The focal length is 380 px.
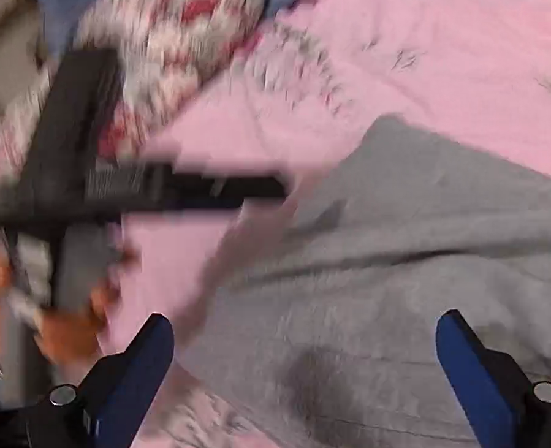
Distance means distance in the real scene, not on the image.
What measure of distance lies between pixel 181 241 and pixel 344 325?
221 mm

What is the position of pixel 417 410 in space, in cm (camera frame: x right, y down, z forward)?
(7.2, 9.8, 17.1)

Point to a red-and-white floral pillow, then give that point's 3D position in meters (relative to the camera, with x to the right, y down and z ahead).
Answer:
[184, 13], at (-0.159, -0.352, 0.555)

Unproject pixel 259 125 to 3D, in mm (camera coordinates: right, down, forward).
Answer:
(-21, -121, 456)

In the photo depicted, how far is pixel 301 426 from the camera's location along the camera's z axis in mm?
195

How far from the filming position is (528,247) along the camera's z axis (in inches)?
7.52

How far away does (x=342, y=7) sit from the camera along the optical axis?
0.507 m

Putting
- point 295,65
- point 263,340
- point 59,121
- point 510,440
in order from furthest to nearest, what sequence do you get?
point 295,65 > point 263,340 > point 59,121 > point 510,440

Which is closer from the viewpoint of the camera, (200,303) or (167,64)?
(200,303)

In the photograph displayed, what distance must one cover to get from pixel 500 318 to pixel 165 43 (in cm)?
59.2

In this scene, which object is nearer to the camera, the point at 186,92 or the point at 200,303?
the point at 200,303

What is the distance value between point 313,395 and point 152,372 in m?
0.132

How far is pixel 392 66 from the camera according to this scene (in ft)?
1.273

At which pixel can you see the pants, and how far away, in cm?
(442, 288), 19.8 cm

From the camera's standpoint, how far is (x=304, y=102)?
43.5 cm

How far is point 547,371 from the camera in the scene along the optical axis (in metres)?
0.153

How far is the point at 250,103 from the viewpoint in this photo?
49.7 centimetres

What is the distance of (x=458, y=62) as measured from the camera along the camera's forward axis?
1.116 feet

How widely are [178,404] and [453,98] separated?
355mm
